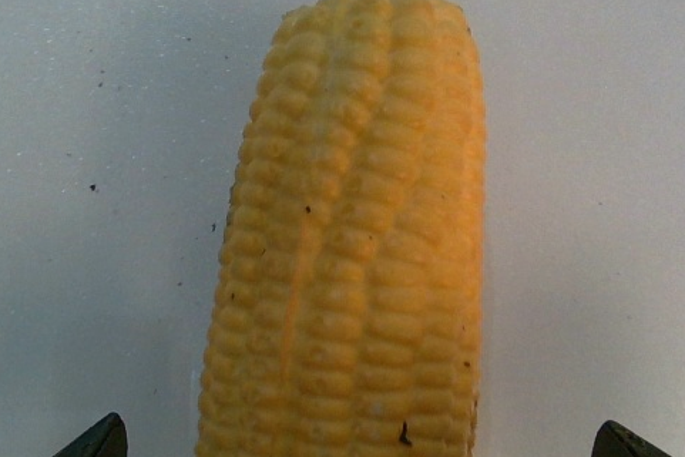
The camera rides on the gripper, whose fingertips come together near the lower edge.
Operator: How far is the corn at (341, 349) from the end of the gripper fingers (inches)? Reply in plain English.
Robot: From the end effector fingertips to the corn at (341, 349) it is 1.0 in.
